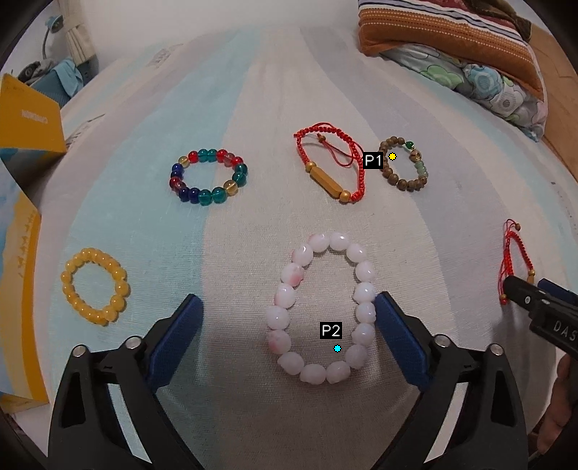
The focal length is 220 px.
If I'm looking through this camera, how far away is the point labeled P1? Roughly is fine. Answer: 176 mm.
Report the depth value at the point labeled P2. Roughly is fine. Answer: Close to 99 mm.
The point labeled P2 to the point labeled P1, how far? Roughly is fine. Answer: Straight line: 166 mm.
